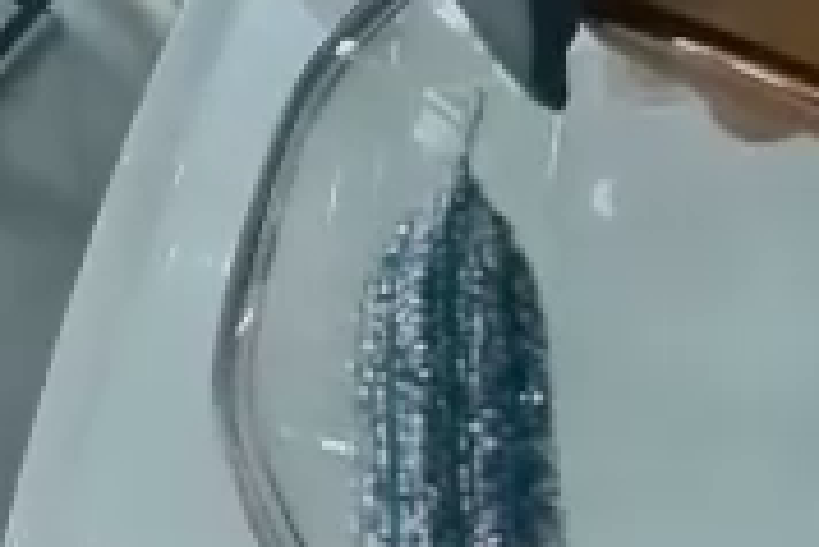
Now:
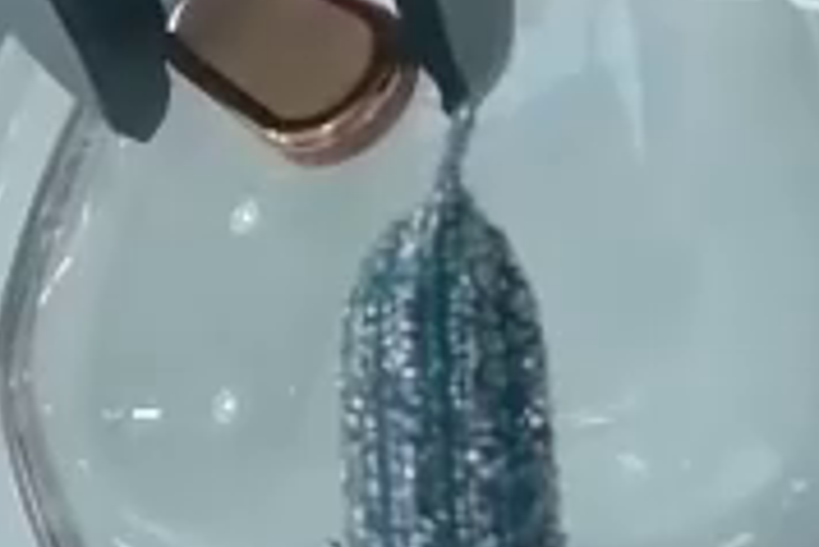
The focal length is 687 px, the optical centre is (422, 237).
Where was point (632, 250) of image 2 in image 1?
out of view
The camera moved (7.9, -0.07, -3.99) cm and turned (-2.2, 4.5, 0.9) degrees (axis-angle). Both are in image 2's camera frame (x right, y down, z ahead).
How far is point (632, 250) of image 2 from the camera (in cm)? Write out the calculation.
Match in image 1: out of view, so can't triangulate
Depth ≈ 17.4 cm
